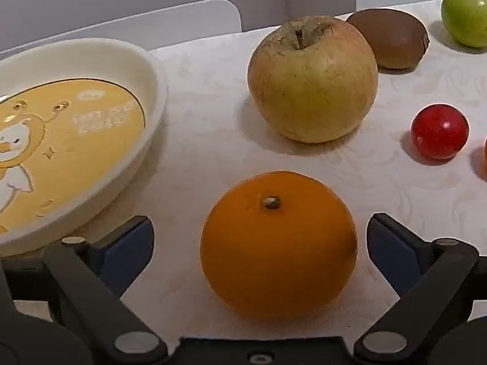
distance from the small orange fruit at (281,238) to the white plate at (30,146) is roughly one hundred ninety-six millimetres
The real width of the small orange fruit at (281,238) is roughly fifty-eight millimetres.
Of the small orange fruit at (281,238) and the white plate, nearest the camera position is the small orange fruit.
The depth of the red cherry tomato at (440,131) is two hundred ten millimetres.
